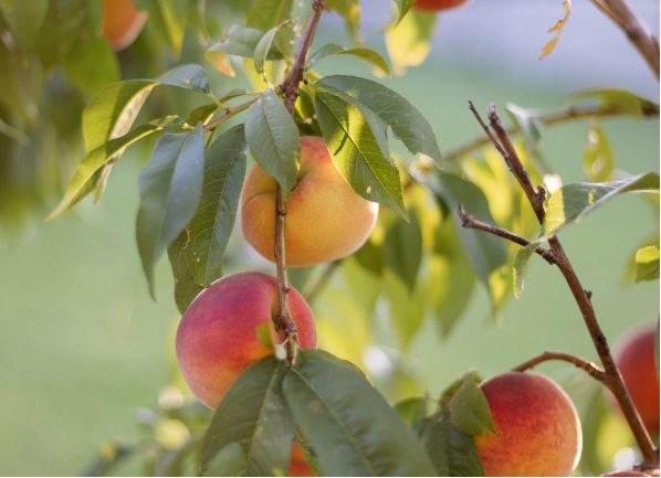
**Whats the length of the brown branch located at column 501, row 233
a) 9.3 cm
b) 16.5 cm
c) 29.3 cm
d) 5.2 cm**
d) 5.2 cm

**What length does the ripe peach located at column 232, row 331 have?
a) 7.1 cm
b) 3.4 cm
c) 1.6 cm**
a) 7.1 cm

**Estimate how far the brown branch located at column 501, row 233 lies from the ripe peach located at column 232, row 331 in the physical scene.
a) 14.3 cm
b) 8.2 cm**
a) 14.3 cm

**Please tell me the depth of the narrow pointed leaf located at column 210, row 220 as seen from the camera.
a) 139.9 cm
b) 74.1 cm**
b) 74.1 cm

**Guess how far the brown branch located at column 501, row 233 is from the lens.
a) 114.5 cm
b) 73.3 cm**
b) 73.3 cm

